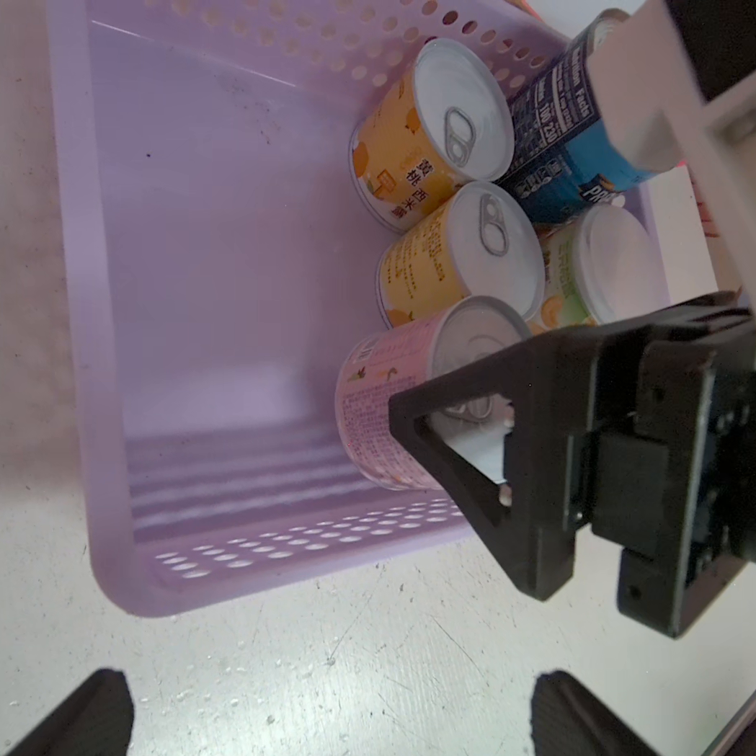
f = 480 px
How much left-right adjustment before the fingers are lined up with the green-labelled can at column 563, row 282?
The side-to-side move that centers the gripper on the green-labelled can at column 563, row 282 is 132 millimeters right.
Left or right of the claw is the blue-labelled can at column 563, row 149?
The blue-labelled can at column 563, row 149 lies to the gripper's right.
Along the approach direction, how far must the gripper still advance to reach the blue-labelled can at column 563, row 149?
Along the gripper's pointing direction, the blue-labelled can at column 563, row 149 lies ahead of the fingertips by 238 millimeters.
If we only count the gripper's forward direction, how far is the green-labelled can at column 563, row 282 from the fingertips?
The fingertips would draw level with the green-labelled can at column 563, row 282 after a forward move of 216 millimeters.
